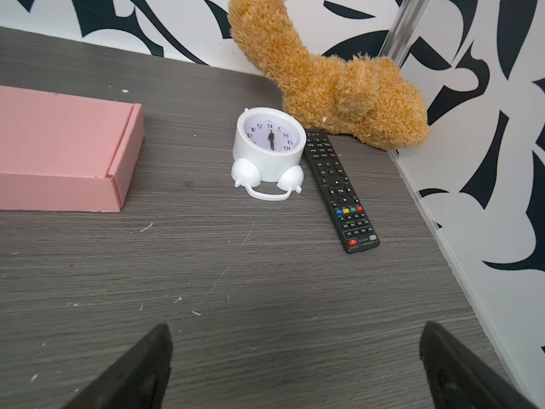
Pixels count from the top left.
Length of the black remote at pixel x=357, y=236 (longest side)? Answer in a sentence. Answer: It comes to about 18.1 centimeters.
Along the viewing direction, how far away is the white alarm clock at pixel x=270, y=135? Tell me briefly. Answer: Looks like 33.2 centimeters.
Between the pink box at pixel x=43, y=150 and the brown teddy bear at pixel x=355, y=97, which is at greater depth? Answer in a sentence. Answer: The brown teddy bear sits farther back.
